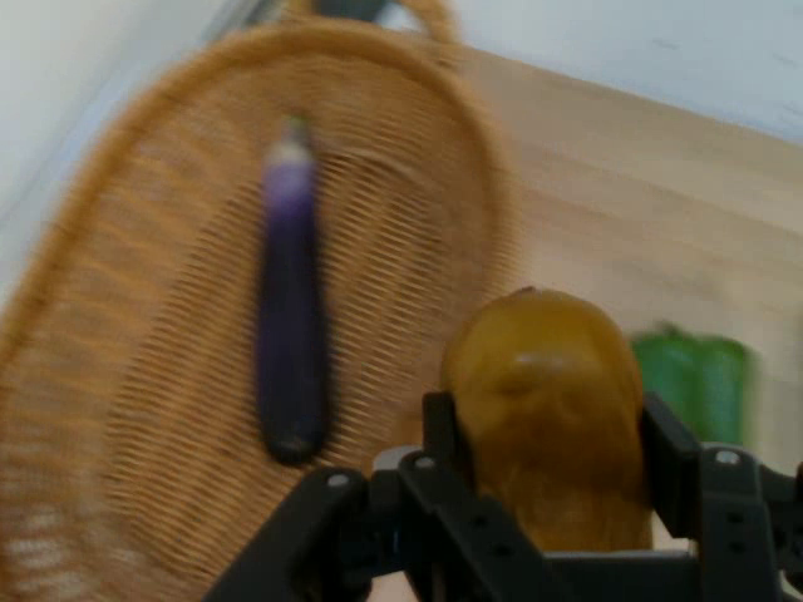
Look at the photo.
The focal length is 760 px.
Input: I'm curious how wide the long purple eggplant is. Give it in metres. Round it.
Output: 0.04
Input: Length of the long purple eggplant (longest side), in metres? Round it.
Output: 0.19
Input: Report the depth value at the woven wicker basket. Give it in metres. Round it.
Output: 0.44
Input: Out of the long purple eggplant and the yellow-orange fruit, which is closer in?
Output: yellow-orange fruit
